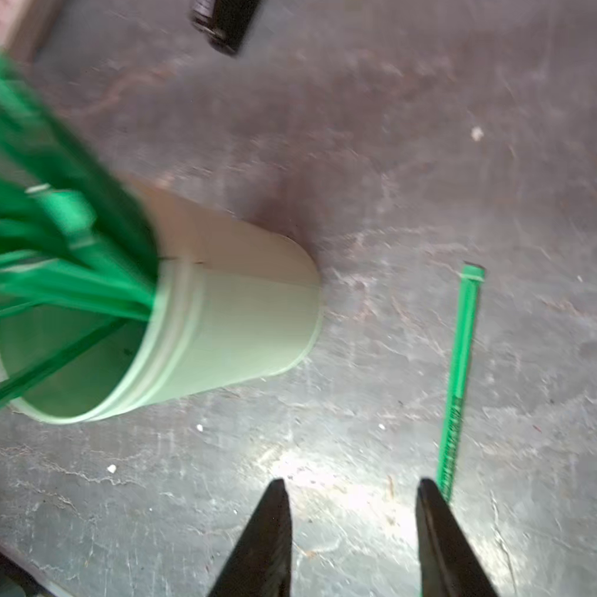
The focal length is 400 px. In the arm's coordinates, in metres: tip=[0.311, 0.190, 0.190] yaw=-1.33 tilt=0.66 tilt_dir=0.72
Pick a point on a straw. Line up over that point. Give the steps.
Straw: pixel (460, 375)
Going straight down, the gripper lands at: (449, 393)
Gap right in the image ≈ 0.007 m
Gap up in the image ≈ 0.013 m
Image right, in the arm's axes = (cos(yaw), sin(yaw)) = (cos(-1.33), sin(-1.33)) = (0.238, -0.971)
Image up, in the arm's axes = (-sin(yaw), cos(yaw)) = (0.971, 0.238)
Move = gap right × image right + gap up × image up = 0.007 × (0.238, -0.971) + 0.013 × (0.971, 0.238) = (0.014, -0.004) m
Goal = tip + move = (0.311, 0.190) + (0.014, -0.004) = (0.325, 0.186) m
Distance to move = √(0.014² + (-0.004)²) = 0.015 m
Lined up before the move (within 0.02 m)? 0.015 < 0.02, so yes
